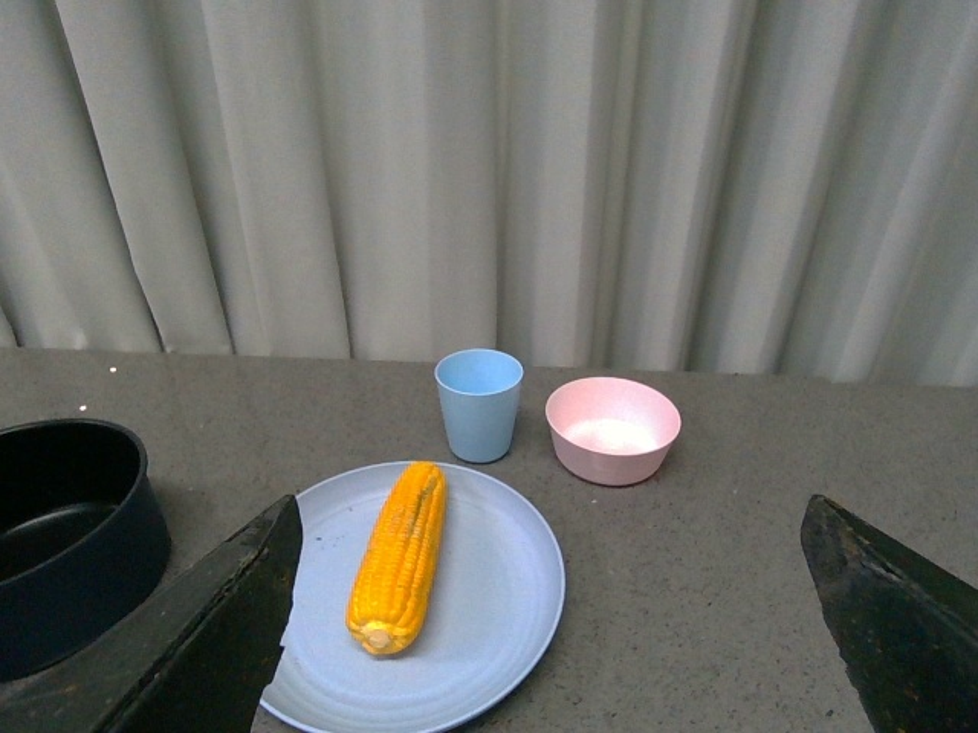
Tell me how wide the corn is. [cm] 4.7
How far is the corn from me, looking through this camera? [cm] 37.2
